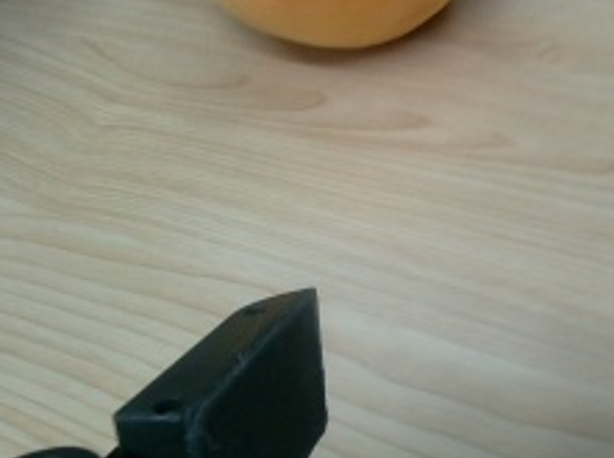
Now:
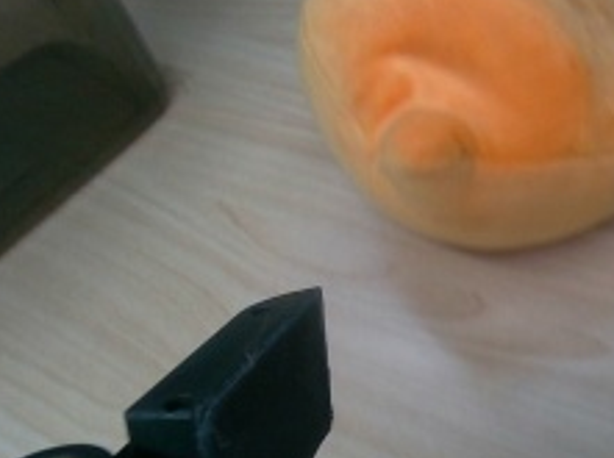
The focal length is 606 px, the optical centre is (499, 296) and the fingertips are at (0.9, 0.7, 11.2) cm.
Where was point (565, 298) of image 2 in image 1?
[395, 90]
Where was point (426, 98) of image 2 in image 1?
out of view
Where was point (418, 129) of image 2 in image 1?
out of view
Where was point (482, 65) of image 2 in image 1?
out of view
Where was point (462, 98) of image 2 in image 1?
out of view
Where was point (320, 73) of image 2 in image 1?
out of view
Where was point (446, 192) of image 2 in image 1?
out of view
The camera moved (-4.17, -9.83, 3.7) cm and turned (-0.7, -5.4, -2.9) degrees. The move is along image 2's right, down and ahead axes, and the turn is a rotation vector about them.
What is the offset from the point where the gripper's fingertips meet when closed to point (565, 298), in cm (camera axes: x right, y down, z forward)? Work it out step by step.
Same point in image 1: (395, 90)
Lens distortion: small
Corrected for the turn = (395, 90) rotated by (0.7, 5.4, 2.9) degrees = (463, 80)
Parallax in y = 80 - 298 = -218 px
Pixels from centre = 80 - 296 = -216 px
Depth = (focal length * move down - pixels from centre * move ahead) / parallax = (606 * (-9.83) - (-216) * 3.7) / (-218) = (-5956.98 - (-799.2)) / (-218) = -5157.78 / (-218) = 23.7 cm
Right of the camera = (x - centre x) * depth / focal length = (565 - 499) * 23.7 / 606 = 2.6 cm
Down from the camera = (y - centre y) * depth / focal length = (298 - 296) * 23.7 / 606 = 0.1 cm
From the fingertips = (right, down, depth) - fingertips = (2.6, 0.1, 23.7) - (0.9, 0.7, 11.2) = (1.7, -0.6, 12.5) cm
Is that point where the fingertips would close? no
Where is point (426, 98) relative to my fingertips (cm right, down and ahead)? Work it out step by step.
Same point in image 1: out of view, so can't triangulate
Depth by eye: about 17.6 cm
Right of the camera = (x - centre x) * depth / focal length = (426 - 499) * 17.6 / 606 = -2.1 cm
Down from the camera = (y - centre y) * depth / focal length = (98 - 296) * 17.6 / 606 = -5.8 cm
From the fingertips = (right, down, depth) - fingertips = (-2.1, -5.8, 17.6) - (0.9, 0.7, 11.2) = (-3.0, -6.5, 6.4) cm
Is that point where the fingertips would close? no
